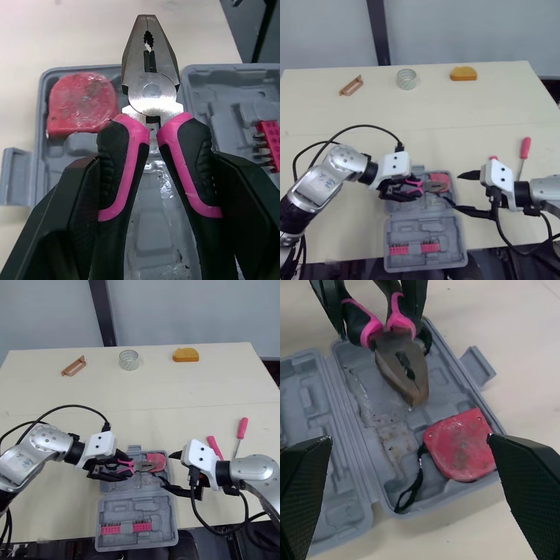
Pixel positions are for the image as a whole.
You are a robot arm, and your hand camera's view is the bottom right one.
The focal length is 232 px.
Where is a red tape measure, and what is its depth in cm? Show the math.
Pixel: (459, 445)
Endpoints: (448, 417), (478, 478)
Span in pixels = √((478 - 448)² + (478 - 417)²) = 68 px
Actual span ≈ 5.8 cm
Depth = focal length × actual span / span in pixels = 232 × 5.8 / 68 = 19.8 cm
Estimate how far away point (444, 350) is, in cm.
25.1
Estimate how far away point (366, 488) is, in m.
0.190
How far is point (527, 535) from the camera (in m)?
0.075
